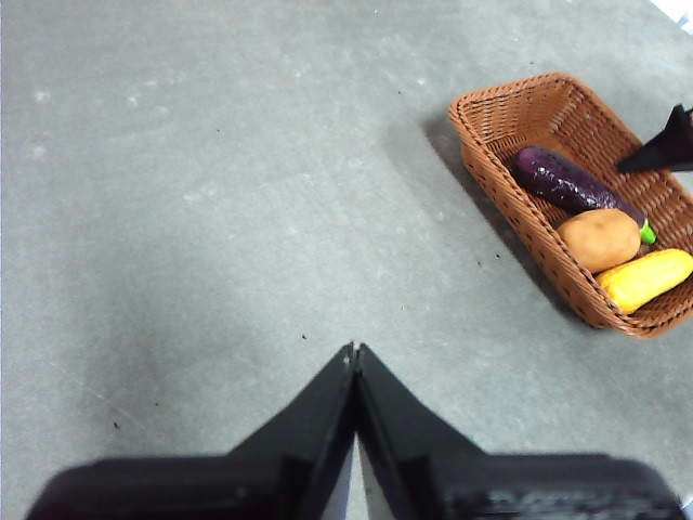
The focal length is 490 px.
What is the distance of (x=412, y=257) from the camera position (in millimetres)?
468

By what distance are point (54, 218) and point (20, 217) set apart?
2.6 cm

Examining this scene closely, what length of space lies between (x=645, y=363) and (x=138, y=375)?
440 millimetres

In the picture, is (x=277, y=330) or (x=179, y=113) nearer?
(x=277, y=330)

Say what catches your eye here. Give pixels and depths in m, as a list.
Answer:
- grey table (217,217): 0.449 m
- purple eggplant (563,179): 0.496 m
- orange-brown potato (599,238): 0.438 m
- wicker basket (509,206): 0.476 m
- yellow corn cob (644,280): 0.428 m

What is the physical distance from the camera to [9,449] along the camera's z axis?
0.322m

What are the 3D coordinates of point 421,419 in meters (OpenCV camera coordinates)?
(0.012, 0.029, 0.089)

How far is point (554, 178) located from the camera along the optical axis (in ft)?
1.631

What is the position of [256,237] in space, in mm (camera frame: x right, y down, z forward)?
(-90, -21, 446)

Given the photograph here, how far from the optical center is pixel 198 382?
0.368 metres

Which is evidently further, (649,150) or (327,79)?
(327,79)

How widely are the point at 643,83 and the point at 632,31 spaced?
14.2 centimetres

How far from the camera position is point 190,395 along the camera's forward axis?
1.188 feet

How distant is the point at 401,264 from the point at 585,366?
0.187m

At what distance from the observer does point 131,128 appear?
48.5cm

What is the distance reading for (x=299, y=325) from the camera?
0.408 m

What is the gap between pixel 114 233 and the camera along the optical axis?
1.379ft

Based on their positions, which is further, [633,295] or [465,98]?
[465,98]
